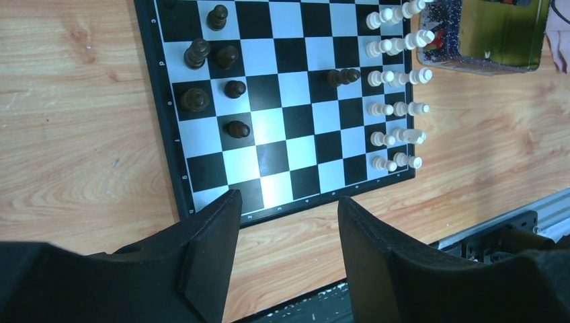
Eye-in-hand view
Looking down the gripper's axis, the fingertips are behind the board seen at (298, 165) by 4.3 inches.
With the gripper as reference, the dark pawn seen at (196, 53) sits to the left.
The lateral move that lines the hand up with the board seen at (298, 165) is 0.3 inches to the right.
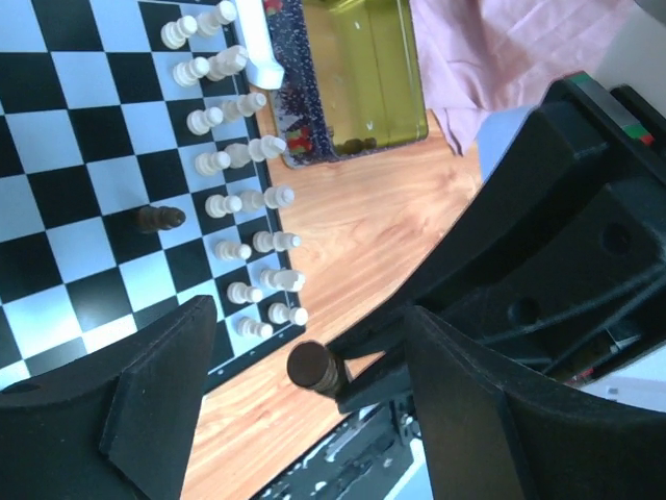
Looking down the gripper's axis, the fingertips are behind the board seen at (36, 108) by 5.3 inches.
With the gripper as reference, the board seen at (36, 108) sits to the left.
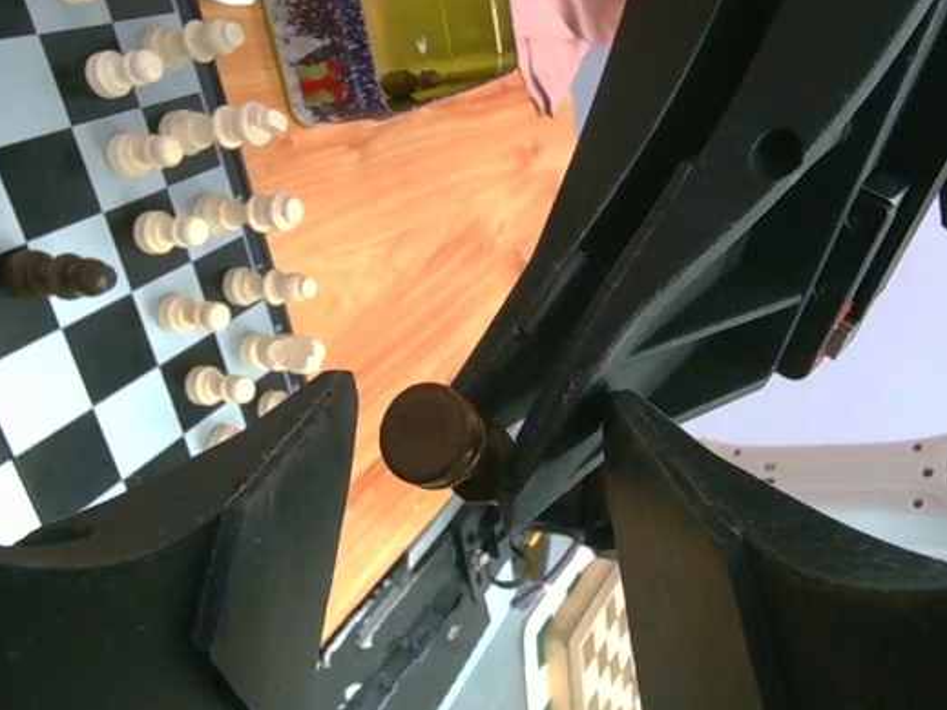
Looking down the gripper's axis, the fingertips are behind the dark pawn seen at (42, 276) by 3.1 inches.
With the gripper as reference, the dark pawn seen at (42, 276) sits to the left.
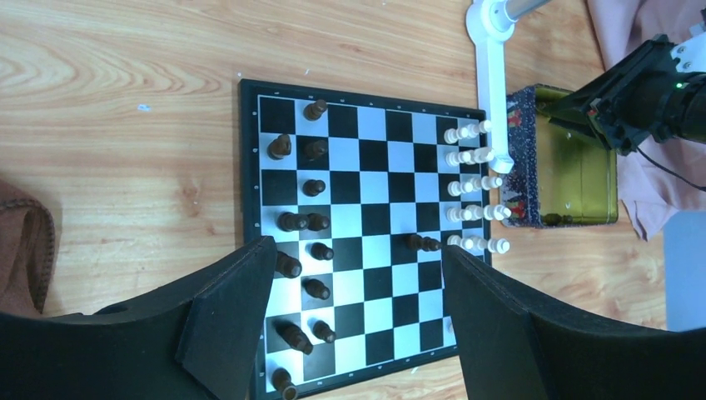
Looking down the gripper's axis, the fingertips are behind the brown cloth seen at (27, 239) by 1.9 inches.
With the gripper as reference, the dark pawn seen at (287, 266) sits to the left.
